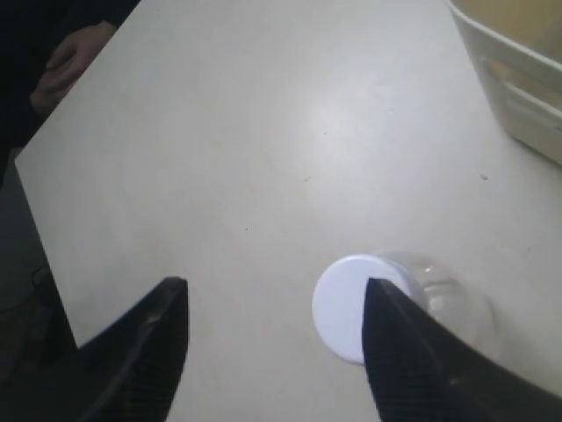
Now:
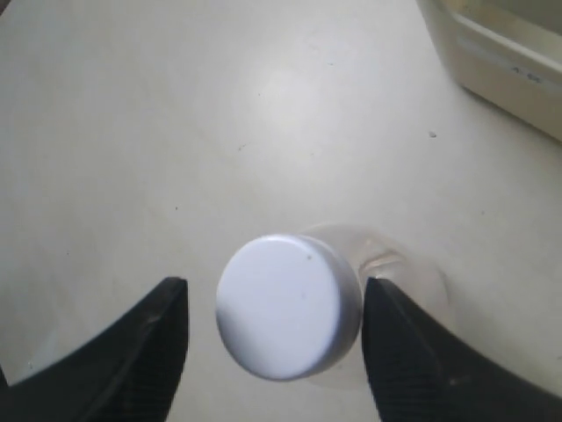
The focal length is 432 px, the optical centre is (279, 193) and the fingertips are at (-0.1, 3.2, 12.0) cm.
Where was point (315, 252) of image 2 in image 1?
[394, 270]
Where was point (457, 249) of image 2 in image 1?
[504, 280]
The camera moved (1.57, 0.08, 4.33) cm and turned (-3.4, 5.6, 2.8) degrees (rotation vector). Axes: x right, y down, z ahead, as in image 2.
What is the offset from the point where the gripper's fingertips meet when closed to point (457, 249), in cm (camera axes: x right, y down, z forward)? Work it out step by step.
Same point in image 1: (504, 280)
Lens distortion: small
With the camera's turn undone = (504, 280) rotated by (3.4, -5.6, -2.8) degrees = (454, 241)
Disparity in y = 241 - 249 = -8 px, too small to triangulate
Depth ≈ 24.0 cm
Right of the camera = (x - centre x) × depth / focal length = (457 - 279) × 24.0 / 432 = 9.9 cm
Down from the camera = (y - centre y) × depth / focal length = (249 - 193) × 24.0 / 432 = 3.1 cm
From the fingertips = (right, down, depth) - fingertips = (9.9, 3.1, 24.0) - (-0.1, 3.2, 12.0) = (10.0, -0.1, 12.0) cm
Between the fingers? no
